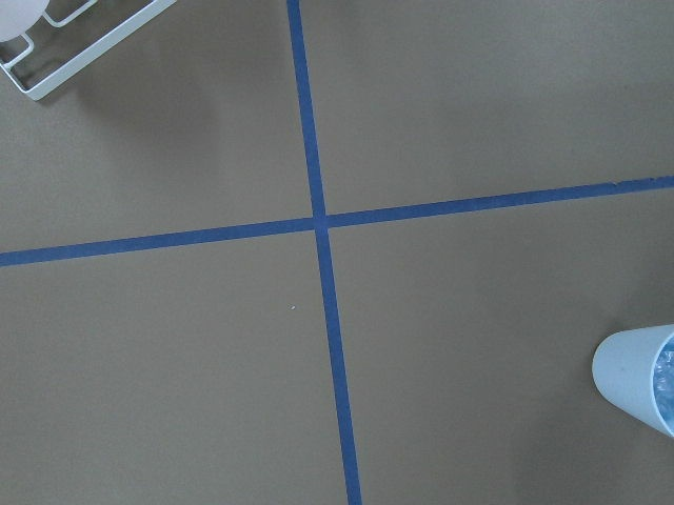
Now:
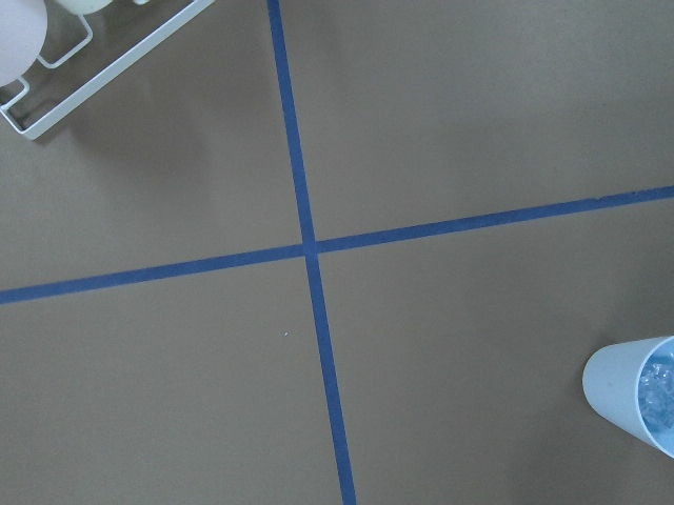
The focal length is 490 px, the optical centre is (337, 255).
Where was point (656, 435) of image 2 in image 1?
[667, 422]
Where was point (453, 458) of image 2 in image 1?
[458, 439]
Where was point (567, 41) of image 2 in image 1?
[590, 20]
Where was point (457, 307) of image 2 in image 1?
[468, 288]
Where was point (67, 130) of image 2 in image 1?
[72, 92]
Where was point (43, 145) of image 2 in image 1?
[47, 106]
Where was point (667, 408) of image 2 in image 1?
out of view
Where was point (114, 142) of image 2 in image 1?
[121, 106]
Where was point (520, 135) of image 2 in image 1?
[539, 114]
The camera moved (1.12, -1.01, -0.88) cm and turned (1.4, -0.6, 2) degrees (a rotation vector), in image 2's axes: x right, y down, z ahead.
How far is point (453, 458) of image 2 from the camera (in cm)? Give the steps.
Same point in image 1: (458, 439)
Lens distortion: small
Without the rotation = (458, 439) rotated by (-1.4, 0.6, -2) degrees = (471, 449)
Parallax in x = 471 - 453 = 18 px
Pixels from centre = 471 - 337 = 134 px
Depth = (focal length × move right - pixels from centre × move ahead) / parallax = (490 × 1.12 - 134 × (-0.88)) / 18 = (548.8 - (-117.92)) / 18 = 666.72 / 18 = 37.0 cm
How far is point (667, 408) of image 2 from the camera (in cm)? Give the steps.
Same point in image 1: out of view, so can't triangulate
Depth by eye ≈ 33.2 cm
